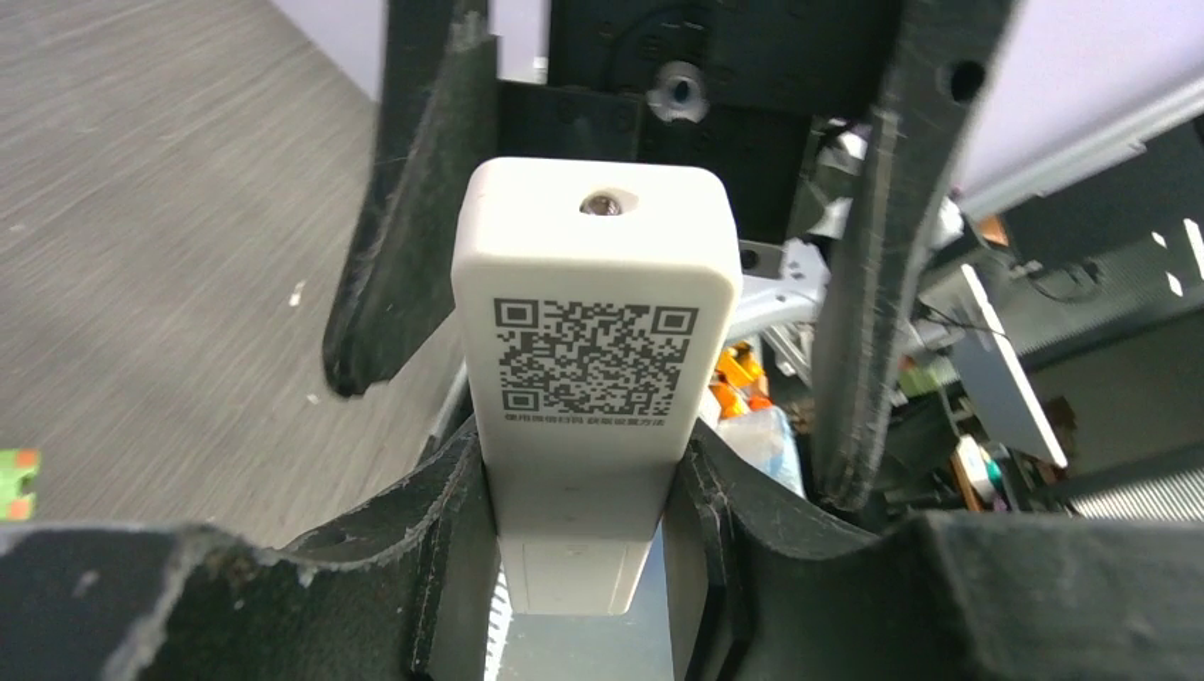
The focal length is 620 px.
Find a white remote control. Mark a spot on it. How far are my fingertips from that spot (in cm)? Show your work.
Where the fingertips would meet: at (588, 418), depth ≈ 14.9 cm
White remote control: at (595, 263), depth ≈ 7.1 cm
Forward = object depth − fingertip depth = 7.1 − 14.9 = -7.8 cm
Right of the fingertips ≈ 0.2 cm
Down from the fingertips ≈ -2.7 cm
Total distance = √(forward² + right² + down²) = √((-7.8)² + 0.2² + (-2.7)²) = 8.3 cm
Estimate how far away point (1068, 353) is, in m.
4.115
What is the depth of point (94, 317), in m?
0.366
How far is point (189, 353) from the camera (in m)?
0.400
